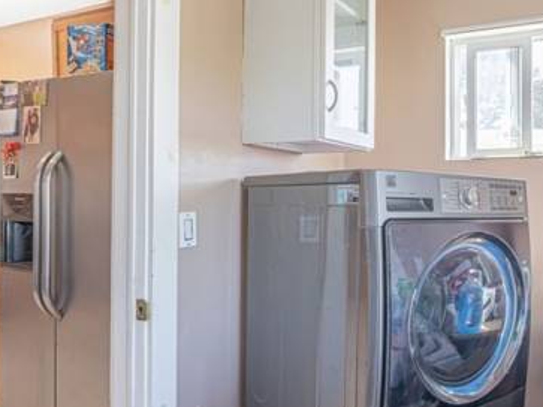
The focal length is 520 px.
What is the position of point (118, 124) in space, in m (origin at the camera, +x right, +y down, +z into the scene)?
(-0.42, -0.23, 1.70)

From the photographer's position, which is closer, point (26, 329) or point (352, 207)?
point (352, 207)

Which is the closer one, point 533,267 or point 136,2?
point 136,2

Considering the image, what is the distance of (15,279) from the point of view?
8.25 feet

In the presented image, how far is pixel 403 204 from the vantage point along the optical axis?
1369 mm

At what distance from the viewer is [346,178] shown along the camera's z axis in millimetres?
1407

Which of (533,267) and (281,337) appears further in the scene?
(533,267)

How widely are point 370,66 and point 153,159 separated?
0.93 meters

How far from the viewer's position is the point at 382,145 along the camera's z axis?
2.52 metres

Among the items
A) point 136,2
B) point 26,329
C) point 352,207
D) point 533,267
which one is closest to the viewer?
point 352,207

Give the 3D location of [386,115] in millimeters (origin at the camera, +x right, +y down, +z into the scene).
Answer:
(574, -431, 2519)

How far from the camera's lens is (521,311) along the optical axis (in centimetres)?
159

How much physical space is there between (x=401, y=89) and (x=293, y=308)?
1.34 metres

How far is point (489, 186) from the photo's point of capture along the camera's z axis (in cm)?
156

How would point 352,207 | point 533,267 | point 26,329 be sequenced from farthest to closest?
1. point 26,329
2. point 533,267
3. point 352,207

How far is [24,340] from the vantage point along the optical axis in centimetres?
249

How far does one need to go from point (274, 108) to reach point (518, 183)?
89 cm

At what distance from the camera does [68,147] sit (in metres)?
2.27

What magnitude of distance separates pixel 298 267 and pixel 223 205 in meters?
0.42

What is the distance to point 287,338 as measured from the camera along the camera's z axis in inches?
65.7

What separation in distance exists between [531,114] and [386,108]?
2.29 ft

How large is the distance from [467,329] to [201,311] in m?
0.88

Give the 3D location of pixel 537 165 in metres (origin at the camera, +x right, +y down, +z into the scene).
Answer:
(1.16, -0.17, 2.09)
